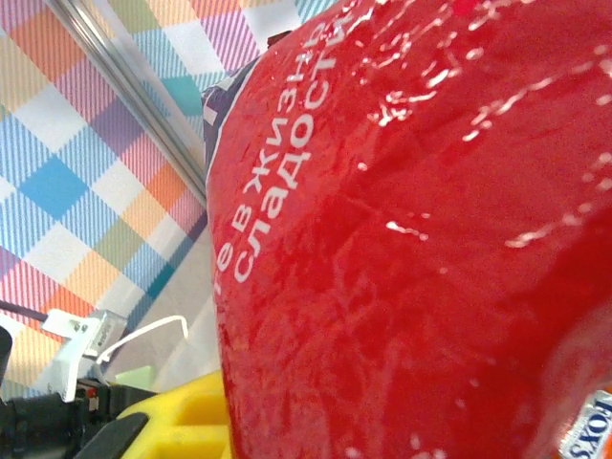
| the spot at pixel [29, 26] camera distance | 61.6 centimeters. |
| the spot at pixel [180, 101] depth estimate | 76.1 centimeters. |
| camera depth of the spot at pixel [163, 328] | 77.7 centimeters. |
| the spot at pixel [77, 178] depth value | 71.7 centimeters. |
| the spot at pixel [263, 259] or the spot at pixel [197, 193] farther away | The spot at pixel [197, 193]. |
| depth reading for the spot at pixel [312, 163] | 6.4 centimeters. |
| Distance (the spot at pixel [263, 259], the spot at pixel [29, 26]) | 78.7 centimeters. |
